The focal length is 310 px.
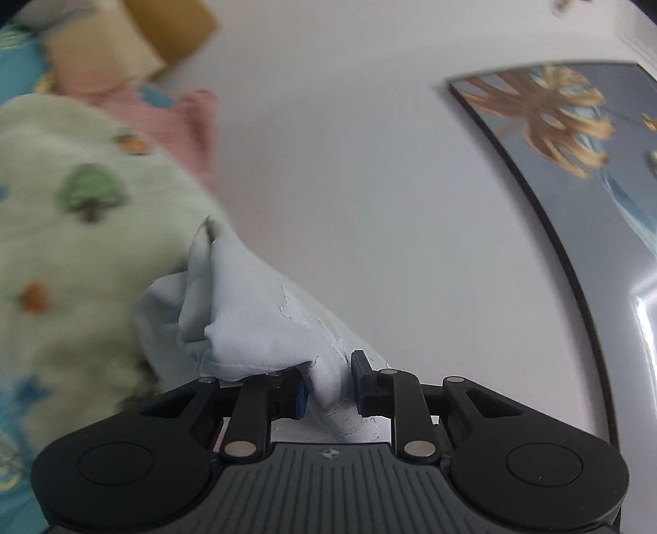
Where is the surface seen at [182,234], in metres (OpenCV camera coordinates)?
(-0.180, -0.063, 0.336)

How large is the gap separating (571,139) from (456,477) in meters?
0.850

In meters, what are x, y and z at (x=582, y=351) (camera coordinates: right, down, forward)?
(0.481, 0.124, 0.432)

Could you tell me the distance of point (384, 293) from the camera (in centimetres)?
61.6

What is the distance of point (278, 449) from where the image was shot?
0.062 meters

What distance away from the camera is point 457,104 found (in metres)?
0.708

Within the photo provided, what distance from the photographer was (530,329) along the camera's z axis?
48.8 centimetres

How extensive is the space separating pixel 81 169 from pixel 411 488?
39.7 centimetres

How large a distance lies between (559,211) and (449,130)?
0.357m

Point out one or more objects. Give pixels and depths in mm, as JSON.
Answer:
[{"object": "fuzzy green tree-print blanket", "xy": [74, 230], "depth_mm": 236}]

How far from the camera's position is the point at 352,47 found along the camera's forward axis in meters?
0.838

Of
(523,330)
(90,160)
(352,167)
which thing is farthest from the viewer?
(352,167)

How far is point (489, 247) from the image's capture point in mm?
566

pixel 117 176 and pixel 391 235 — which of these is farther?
pixel 391 235

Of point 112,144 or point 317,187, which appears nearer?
point 112,144

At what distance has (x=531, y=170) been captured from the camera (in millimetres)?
547

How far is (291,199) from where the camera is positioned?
78.9 centimetres
